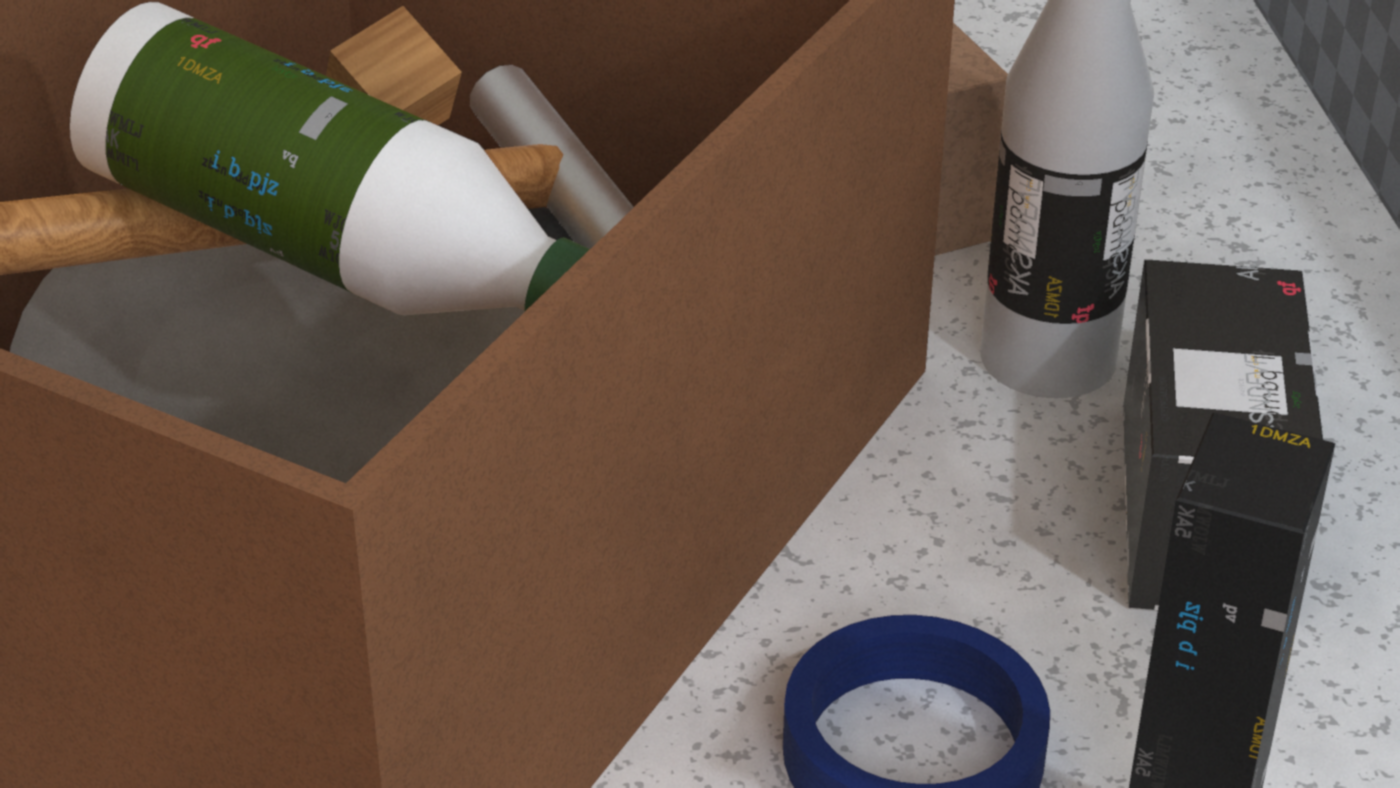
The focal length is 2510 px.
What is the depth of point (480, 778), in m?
0.816
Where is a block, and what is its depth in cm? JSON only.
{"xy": [398, 67], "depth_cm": 92.9}
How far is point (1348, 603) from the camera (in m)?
0.983
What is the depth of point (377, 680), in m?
0.730
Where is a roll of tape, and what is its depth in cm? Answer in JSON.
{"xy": [919, 659], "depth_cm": 94.1}
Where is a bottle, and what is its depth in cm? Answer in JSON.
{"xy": [307, 169], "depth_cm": 83.6}
